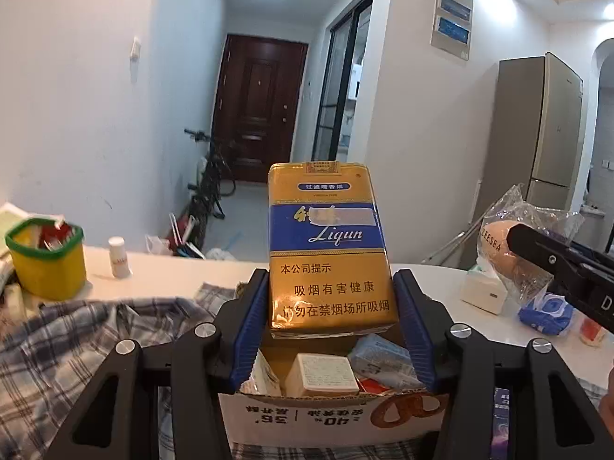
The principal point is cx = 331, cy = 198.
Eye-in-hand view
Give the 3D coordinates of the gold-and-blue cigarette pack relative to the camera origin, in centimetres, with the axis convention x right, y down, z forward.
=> -0.2, 1.9, 12.2
